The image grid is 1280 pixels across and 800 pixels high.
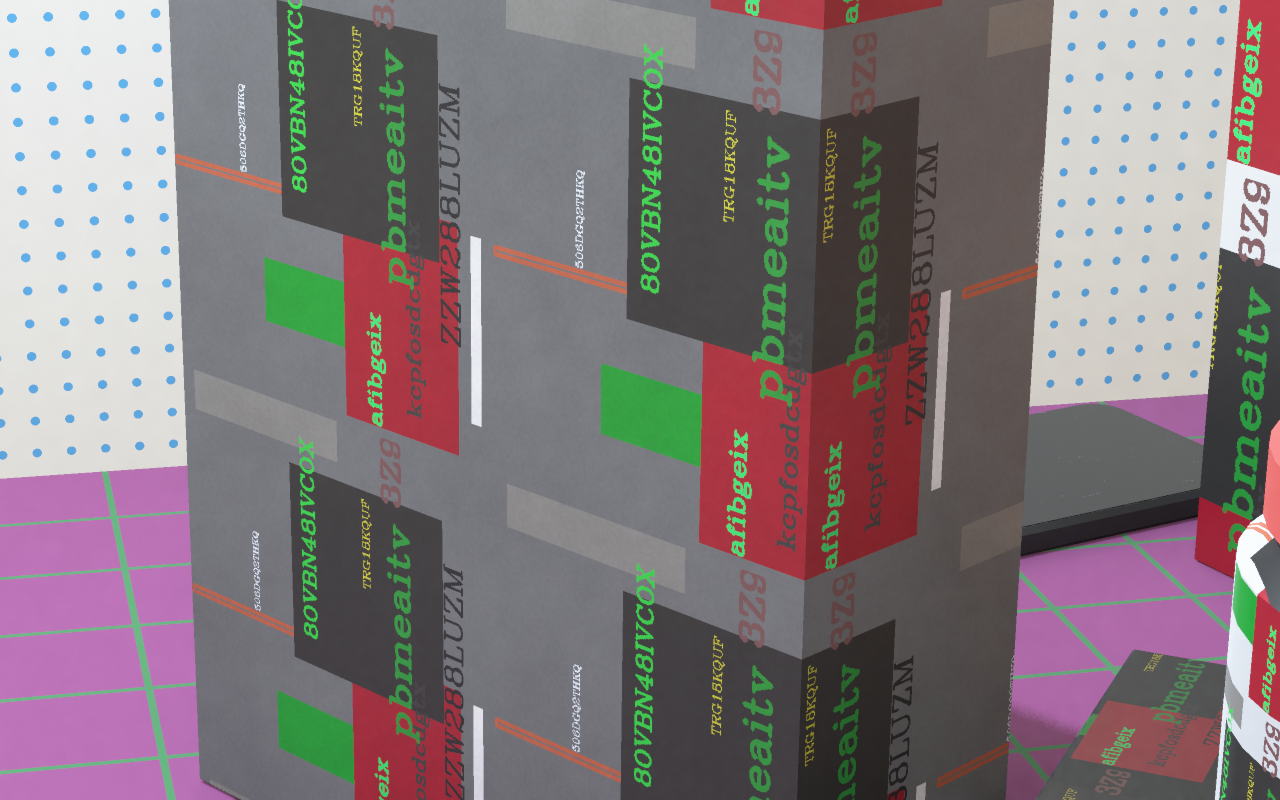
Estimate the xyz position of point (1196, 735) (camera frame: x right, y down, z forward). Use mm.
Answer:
(109, 66, 559)

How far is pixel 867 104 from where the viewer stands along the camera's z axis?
0.460m

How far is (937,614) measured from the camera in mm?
509

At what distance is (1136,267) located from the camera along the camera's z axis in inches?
47.94

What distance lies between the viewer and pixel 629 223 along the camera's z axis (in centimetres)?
48.8

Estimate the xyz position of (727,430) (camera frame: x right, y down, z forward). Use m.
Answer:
(0.015, 0.005, 0.482)

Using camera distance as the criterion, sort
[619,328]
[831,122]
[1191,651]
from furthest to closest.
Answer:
[1191,651] > [619,328] > [831,122]

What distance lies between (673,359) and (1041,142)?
0.076 metres

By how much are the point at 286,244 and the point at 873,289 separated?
13.7 cm

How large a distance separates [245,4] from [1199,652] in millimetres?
292

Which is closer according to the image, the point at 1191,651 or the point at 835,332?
the point at 835,332

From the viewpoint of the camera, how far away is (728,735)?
499 millimetres

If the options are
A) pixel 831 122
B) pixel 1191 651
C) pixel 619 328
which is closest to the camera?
pixel 831 122

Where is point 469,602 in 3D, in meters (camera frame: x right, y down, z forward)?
(-0.032, 0.038, 0.541)

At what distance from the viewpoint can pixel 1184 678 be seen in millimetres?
584

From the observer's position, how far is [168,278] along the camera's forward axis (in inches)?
43.95

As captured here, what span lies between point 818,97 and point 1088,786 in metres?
0.158

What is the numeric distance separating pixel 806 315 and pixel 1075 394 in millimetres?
783

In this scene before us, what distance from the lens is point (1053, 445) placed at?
0.809 m

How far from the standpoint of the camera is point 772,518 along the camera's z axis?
48.0cm

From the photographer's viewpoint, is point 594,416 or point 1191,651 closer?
point 594,416

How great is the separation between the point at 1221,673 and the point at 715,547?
0.147 meters

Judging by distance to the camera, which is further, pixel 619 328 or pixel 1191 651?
pixel 1191 651
